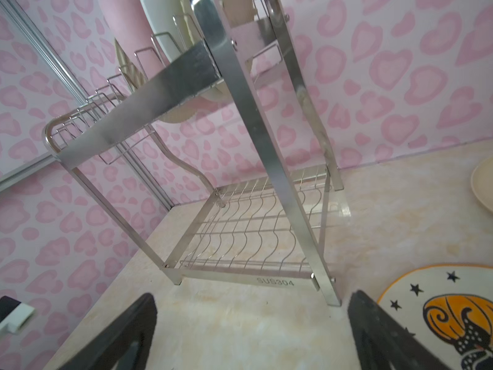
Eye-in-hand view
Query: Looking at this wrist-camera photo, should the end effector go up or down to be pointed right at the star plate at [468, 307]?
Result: down
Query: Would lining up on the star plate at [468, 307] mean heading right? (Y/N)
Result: Y
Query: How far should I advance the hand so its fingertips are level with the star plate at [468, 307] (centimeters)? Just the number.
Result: 9
